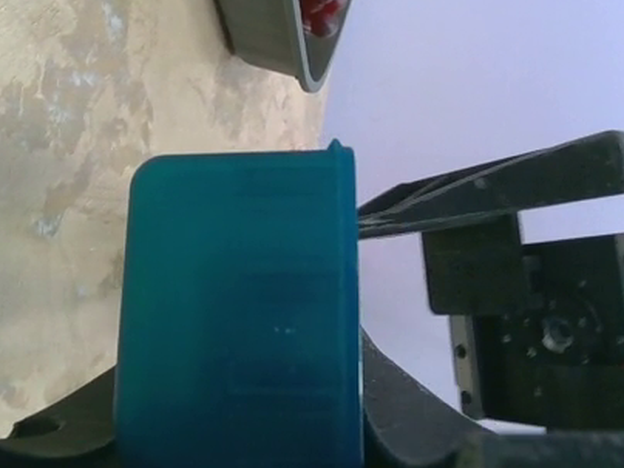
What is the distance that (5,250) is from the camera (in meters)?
0.238

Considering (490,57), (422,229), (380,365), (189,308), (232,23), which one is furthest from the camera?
(490,57)

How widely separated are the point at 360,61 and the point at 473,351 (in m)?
0.658

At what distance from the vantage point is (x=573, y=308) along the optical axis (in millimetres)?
233

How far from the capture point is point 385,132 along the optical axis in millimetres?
842

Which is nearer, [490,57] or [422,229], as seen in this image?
[422,229]

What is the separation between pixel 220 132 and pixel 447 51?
495 mm

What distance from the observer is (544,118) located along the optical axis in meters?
0.805

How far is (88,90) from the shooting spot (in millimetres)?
274

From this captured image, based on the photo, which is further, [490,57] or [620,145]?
[490,57]

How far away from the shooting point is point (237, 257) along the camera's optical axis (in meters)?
0.073

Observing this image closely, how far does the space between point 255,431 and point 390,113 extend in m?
0.804

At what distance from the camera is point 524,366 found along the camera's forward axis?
0.248 meters

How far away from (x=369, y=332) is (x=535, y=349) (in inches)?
23.93

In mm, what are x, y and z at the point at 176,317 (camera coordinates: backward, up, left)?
(-72, -10, 16)

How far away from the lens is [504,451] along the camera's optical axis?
3.4 cm

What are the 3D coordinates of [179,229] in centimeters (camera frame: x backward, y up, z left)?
(-7.4, 0.1, 1.6)

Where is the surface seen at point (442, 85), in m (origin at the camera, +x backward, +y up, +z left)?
(-0.829, 0.206, -0.181)

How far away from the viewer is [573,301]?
0.763 feet

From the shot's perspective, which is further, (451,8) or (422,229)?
(451,8)

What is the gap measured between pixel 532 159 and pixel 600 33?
2.309 feet

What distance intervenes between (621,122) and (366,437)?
83.9cm

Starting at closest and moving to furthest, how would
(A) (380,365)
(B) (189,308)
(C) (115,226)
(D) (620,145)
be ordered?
(B) (189,308) → (A) (380,365) → (D) (620,145) → (C) (115,226)
